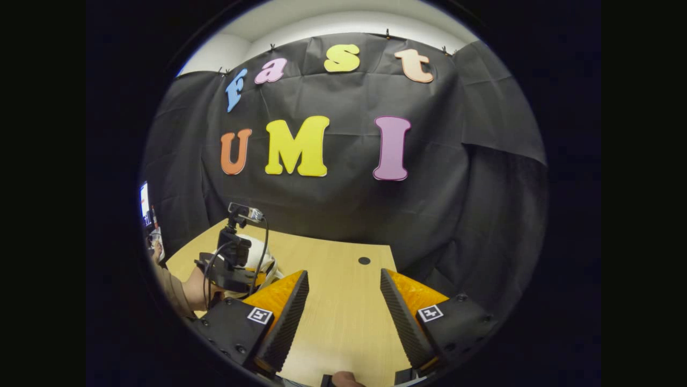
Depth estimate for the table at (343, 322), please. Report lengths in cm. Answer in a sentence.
I'd say 46.1 cm.
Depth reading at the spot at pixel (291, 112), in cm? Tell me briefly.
75.6 cm, roughly.
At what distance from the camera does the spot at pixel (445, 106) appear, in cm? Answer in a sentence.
It's roughly 65.0 cm from the lens.
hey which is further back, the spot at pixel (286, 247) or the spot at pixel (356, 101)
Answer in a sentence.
The spot at pixel (286, 247) lies farther out.
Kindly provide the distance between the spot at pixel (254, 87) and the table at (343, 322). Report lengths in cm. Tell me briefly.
Around 142.9 cm.
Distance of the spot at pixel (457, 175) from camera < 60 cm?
no
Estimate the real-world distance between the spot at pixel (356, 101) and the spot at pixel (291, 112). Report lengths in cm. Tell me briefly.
Around 33.5 cm, point to point.
